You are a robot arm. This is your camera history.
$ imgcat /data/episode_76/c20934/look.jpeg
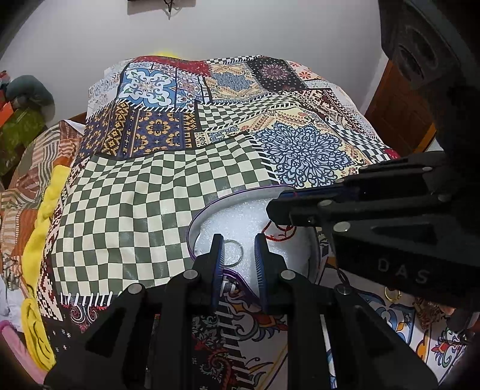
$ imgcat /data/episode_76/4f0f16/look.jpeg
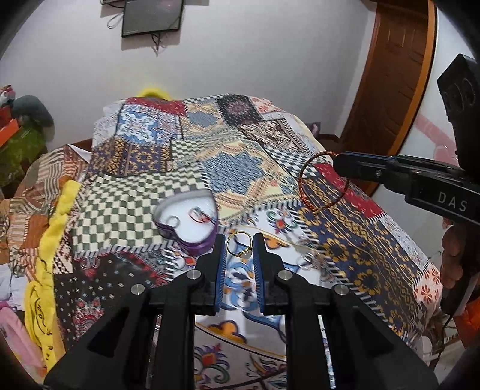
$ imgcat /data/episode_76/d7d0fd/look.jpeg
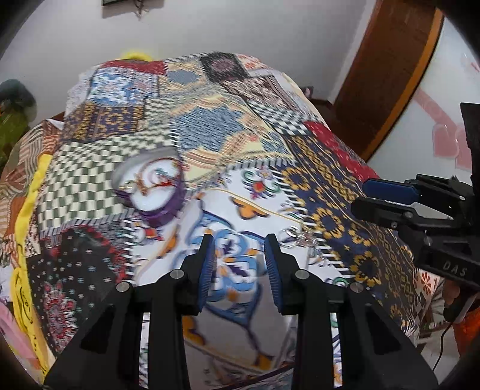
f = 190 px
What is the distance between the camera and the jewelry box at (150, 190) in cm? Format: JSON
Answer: {"value_cm": 19.7}
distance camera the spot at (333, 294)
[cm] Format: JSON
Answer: {"value_cm": 6.5}
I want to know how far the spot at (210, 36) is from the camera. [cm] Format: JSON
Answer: {"value_cm": 94.0}
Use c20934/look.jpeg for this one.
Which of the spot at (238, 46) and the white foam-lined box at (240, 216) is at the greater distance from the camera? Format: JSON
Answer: {"value": "spot at (238, 46)"}
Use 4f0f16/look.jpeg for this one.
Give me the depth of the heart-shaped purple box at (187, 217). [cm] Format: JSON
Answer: {"value_cm": 26.3}
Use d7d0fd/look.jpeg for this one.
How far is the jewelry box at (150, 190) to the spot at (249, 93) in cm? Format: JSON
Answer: {"value_cm": 39.0}
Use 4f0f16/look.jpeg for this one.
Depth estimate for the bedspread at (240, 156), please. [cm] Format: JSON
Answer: {"value_cm": 40.9}
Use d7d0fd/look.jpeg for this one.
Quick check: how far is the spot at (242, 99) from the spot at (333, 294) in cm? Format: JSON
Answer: {"value_cm": 42.5}
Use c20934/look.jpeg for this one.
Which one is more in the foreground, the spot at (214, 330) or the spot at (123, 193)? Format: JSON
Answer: {"value": "spot at (214, 330)"}
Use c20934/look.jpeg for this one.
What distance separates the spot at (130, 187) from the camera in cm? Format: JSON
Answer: {"value_cm": 17.0}
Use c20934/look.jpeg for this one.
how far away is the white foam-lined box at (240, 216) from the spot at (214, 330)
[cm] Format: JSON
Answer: {"value_cm": 9.8}
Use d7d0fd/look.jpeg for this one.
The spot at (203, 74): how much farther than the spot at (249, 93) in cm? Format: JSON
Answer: {"value_cm": 11.0}
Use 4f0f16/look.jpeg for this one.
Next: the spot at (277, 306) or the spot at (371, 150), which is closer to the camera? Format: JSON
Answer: {"value": "spot at (277, 306)"}
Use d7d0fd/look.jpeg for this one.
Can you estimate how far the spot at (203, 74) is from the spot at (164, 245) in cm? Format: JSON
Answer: {"value_cm": 62.1}
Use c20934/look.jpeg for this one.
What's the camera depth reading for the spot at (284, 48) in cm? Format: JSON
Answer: {"value_cm": 102.1}
